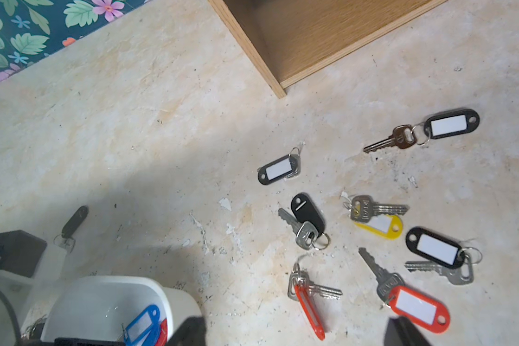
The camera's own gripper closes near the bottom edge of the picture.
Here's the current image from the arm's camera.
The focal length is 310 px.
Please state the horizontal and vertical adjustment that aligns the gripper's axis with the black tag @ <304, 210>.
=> 18mm to the right; 104mm down
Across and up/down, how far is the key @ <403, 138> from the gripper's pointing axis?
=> 117mm to the right; 38mm down
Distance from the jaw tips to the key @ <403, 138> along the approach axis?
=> 229mm
